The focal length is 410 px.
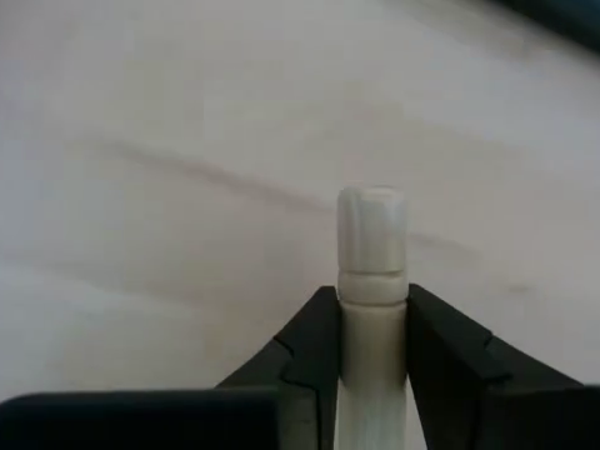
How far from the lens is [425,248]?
0.164 meters

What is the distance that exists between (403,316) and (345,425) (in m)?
0.028

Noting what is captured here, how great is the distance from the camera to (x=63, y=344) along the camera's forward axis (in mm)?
133

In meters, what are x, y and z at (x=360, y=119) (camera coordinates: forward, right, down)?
(0.164, 0.025, -0.043)

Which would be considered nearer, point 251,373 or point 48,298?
point 251,373

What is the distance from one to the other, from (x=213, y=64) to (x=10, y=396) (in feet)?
0.420

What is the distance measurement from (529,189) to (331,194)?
9.6 cm

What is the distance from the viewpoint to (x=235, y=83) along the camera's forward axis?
154 mm

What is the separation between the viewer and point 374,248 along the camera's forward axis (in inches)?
3.48

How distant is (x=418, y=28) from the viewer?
0.574 feet

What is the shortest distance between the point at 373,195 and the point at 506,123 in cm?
12.7

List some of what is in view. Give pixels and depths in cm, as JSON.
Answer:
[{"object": "pale wooden handle", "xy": [371, 270], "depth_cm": 8.8}]

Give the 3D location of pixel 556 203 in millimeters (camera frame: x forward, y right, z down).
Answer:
(182, 121, -10)

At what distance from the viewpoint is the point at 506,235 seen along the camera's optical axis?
0.174 m

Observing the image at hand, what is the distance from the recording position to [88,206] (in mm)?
139

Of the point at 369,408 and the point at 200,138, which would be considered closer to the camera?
the point at 369,408

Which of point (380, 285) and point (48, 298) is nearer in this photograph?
point (380, 285)

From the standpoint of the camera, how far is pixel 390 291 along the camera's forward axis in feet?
0.289
